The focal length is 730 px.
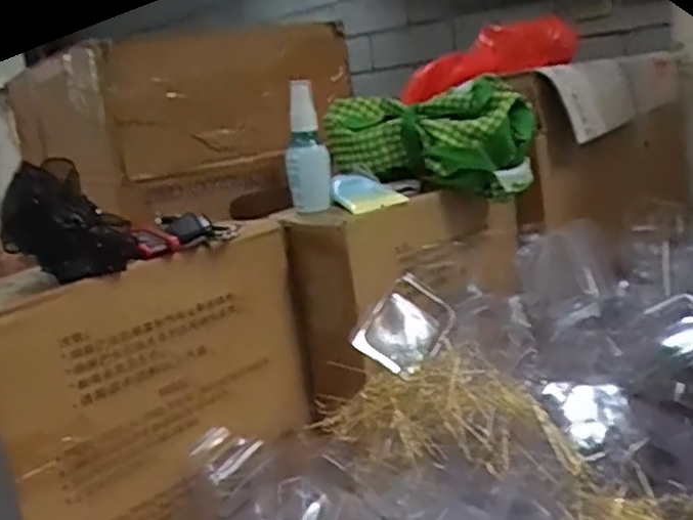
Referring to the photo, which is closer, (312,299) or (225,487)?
(225,487)

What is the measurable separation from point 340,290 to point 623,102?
17.78 inches

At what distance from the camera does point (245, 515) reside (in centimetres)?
61.0

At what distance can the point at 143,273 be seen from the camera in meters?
0.57

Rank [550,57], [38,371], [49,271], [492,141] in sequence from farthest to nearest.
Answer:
[550,57], [492,141], [49,271], [38,371]

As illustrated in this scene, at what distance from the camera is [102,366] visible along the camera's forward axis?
1.813 ft

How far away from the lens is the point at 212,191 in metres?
0.84

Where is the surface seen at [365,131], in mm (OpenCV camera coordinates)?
(20, -132, 746)

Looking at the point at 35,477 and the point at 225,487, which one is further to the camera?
the point at 225,487

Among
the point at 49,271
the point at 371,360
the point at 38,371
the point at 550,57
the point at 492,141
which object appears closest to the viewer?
the point at 38,371

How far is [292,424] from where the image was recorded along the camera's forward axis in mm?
686

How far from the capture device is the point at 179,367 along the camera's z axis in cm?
60.5

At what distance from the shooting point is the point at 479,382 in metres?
0.56

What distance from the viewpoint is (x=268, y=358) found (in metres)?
0.67

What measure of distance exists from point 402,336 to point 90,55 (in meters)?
0.47

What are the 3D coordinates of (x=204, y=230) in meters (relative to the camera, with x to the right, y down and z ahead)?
(-0.115, -0.024, 0.588)

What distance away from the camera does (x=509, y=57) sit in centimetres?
86.5

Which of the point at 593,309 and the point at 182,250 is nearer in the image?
the point at 182,250

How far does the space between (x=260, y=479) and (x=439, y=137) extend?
0.36 metres

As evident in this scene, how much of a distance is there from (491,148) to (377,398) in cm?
26.7

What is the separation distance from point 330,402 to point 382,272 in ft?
0.45

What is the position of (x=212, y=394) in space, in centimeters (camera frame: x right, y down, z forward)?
(-11.6, 11.7, 62.8)

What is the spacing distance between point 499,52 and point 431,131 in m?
0.21
